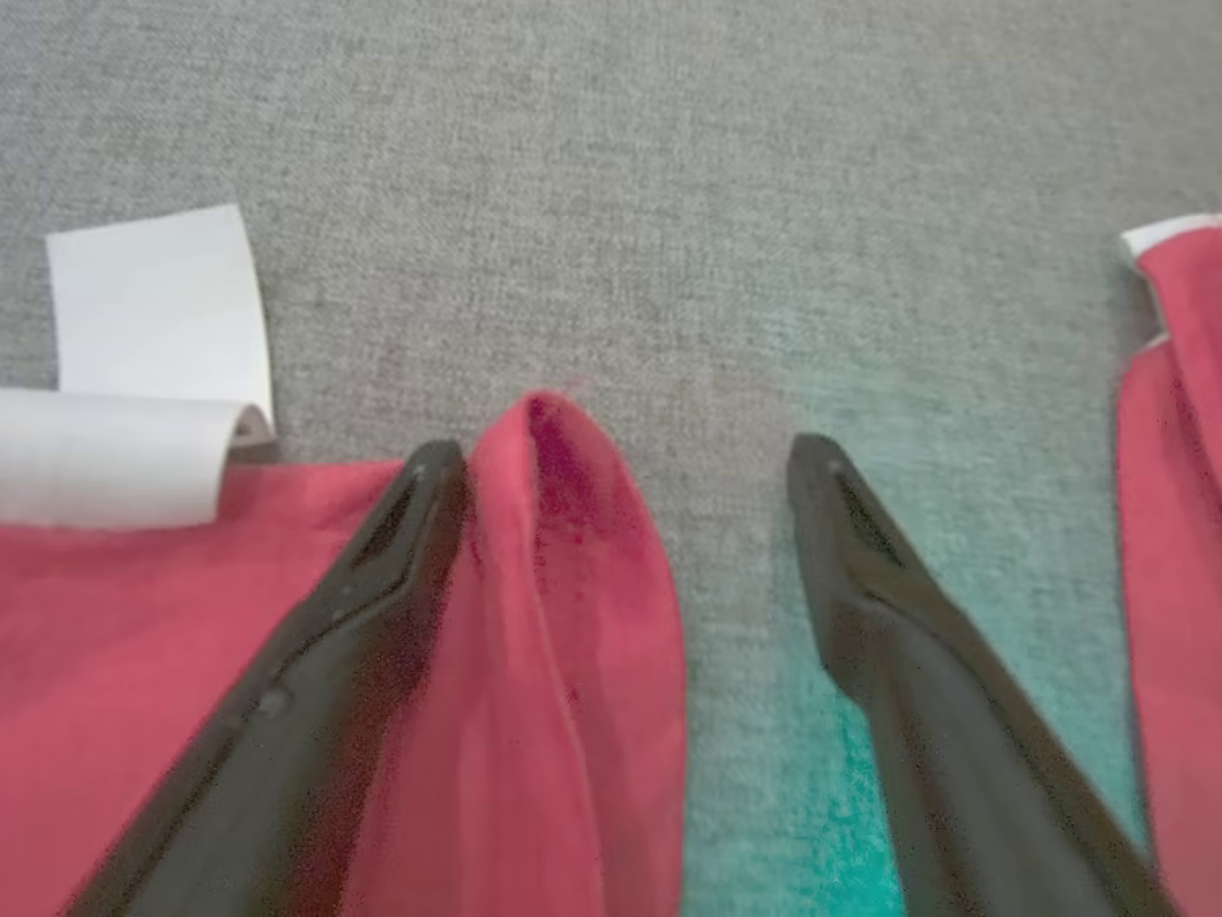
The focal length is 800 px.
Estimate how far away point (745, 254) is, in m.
0.123
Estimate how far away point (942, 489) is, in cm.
11.0
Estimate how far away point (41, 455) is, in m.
0.082
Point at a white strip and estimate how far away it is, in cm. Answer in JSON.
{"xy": [67, 460], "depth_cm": 8.3}
